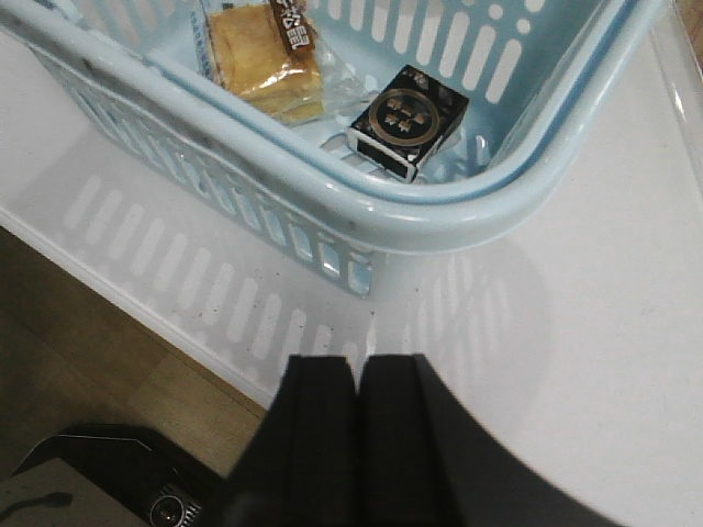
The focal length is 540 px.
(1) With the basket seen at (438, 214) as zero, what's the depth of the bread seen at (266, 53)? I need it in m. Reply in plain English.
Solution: 0.190 m more distance.
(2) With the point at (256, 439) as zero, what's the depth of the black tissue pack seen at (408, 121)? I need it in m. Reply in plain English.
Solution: 0.286 m more distance.
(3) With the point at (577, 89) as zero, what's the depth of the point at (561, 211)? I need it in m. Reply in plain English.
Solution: 0.189 m more distance.
